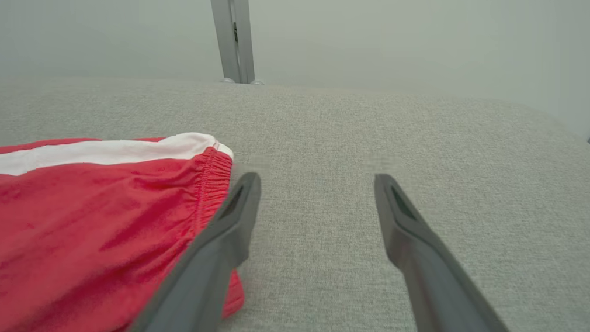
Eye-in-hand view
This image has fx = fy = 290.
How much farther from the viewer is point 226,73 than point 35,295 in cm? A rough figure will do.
56 centimetres.
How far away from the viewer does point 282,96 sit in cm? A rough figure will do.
37 centimetres.
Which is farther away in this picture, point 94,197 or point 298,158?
Point 298,158.
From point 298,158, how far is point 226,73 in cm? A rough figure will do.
51 centimetres.
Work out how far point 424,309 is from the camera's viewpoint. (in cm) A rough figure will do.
6 centimetres.
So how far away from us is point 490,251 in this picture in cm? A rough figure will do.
20 centimetres.
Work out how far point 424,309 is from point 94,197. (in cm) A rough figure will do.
19 centimetres.
